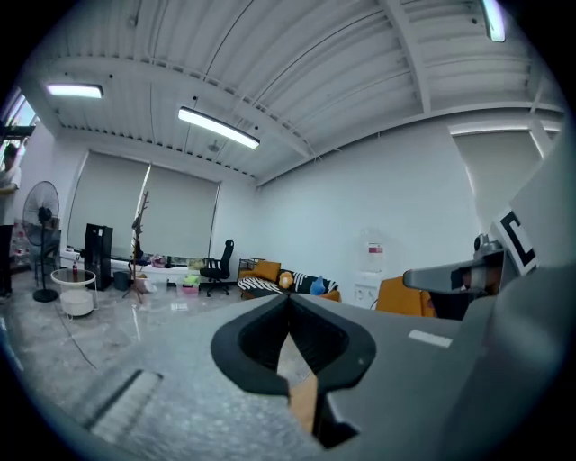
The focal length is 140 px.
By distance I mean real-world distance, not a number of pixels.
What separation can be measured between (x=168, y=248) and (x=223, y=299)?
171.7 centimetres

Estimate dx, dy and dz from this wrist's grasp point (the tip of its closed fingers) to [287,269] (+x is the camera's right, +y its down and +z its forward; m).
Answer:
(-0.003, 0.640, 2.338)

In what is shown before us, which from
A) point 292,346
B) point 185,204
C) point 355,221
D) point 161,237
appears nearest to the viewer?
point 292,346

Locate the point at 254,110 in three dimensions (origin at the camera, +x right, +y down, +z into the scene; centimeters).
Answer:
(-45.3, -167.7, 147.6)

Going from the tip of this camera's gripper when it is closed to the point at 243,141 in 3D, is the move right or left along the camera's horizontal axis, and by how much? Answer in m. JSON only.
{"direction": "left", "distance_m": 0.649}

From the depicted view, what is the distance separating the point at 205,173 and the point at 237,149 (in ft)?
3.509

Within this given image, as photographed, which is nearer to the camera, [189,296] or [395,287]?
[395,287]

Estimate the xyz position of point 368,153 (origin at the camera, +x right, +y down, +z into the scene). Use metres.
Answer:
(1.134, -1.098, 1.582)

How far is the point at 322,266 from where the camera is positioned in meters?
1.912

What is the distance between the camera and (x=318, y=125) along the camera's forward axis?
1701mm

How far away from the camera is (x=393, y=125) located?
3.888 feet

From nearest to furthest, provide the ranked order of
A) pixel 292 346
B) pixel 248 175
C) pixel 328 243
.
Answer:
pixel 292 346, pixel 328 243, pixel 248 175

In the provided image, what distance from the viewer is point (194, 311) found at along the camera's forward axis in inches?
64.38

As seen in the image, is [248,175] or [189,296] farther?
[248,175]

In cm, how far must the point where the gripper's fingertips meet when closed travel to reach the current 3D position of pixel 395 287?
129.6

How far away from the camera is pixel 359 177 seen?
1.665 meters

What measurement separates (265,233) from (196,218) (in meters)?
1.720

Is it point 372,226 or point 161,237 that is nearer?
point 372,226

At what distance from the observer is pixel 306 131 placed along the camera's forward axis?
1852 mm

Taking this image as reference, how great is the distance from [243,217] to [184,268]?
1883 mm

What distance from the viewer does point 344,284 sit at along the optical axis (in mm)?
1628

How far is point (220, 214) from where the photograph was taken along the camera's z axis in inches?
123.45

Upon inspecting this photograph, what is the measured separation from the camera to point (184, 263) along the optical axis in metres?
2.666

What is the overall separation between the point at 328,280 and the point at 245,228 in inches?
99.56

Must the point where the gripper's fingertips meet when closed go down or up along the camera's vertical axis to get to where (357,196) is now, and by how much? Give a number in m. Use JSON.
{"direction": "up", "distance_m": 0.523}

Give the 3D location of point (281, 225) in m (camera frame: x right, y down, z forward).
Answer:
(-0.123, -0.132, 2.752)

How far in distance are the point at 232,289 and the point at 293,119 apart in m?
3.428
